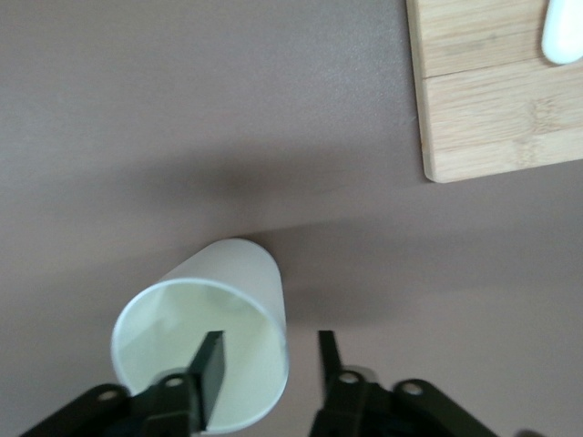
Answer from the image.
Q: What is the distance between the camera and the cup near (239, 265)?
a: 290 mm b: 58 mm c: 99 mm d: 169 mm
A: d
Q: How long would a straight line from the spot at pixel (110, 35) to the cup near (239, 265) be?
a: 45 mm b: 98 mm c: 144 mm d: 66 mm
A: c
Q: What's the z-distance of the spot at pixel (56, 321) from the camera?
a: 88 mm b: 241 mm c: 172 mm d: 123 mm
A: b
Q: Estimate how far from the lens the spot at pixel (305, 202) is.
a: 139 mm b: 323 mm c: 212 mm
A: c
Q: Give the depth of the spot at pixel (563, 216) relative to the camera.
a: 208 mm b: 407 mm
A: a
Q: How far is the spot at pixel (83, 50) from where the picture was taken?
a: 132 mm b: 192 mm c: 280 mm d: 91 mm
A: b
